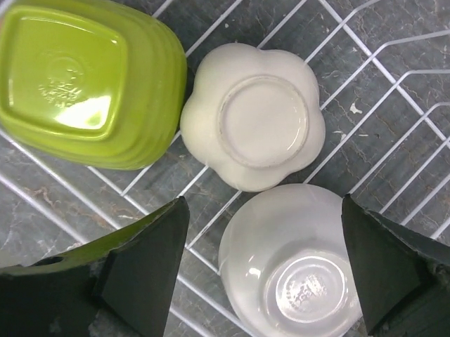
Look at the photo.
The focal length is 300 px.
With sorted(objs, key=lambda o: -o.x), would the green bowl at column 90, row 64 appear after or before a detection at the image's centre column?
After.
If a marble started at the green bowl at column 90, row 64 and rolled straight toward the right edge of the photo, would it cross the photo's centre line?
Yes.
